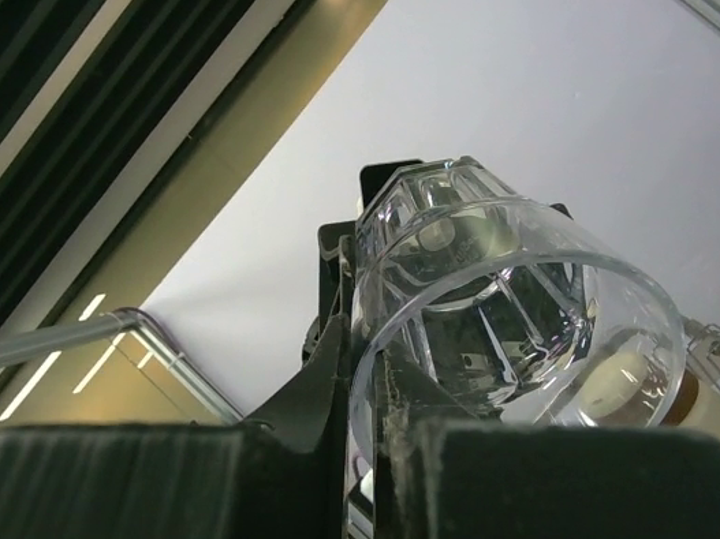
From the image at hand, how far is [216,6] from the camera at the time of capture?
7.835 feet

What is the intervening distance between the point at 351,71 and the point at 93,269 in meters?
2.409

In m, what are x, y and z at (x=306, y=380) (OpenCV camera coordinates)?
(-0.010, 0.020, 0.098)

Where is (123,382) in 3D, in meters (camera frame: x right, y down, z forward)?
(-1.342, 0.644, 3.059)

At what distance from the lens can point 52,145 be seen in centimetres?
240.2

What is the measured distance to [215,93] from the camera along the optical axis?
2.567 m

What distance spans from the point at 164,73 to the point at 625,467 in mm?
2756

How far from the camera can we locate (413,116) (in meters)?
0.889

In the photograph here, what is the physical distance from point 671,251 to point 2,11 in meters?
2.337

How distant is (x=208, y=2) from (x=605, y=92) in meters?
2.096

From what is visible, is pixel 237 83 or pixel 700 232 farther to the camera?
pixel 237 83

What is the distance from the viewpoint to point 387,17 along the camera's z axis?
887mm

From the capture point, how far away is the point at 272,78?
2.544 m

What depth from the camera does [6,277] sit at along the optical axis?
278.5 centimetres

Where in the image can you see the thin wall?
(514, 313)

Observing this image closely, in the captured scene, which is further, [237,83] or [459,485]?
[237,83]

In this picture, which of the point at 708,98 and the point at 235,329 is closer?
the point at 708,98

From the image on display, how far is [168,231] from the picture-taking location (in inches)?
106.98
